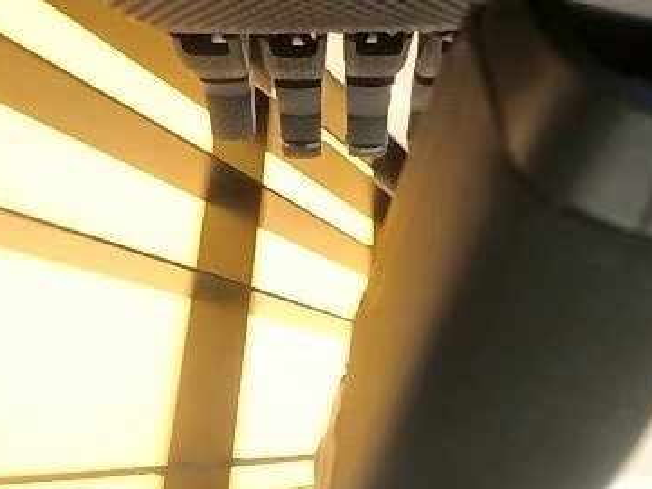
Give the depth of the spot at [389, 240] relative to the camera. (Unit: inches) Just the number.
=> 2.7
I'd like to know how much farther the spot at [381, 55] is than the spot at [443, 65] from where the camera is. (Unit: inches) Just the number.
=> 2.3
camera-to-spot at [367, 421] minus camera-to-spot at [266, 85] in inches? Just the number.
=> -3.2
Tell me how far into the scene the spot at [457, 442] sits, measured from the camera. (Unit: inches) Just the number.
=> 2.6
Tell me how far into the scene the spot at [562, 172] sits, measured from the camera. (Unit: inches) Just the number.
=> 1.9
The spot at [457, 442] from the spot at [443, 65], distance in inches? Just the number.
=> 1.7
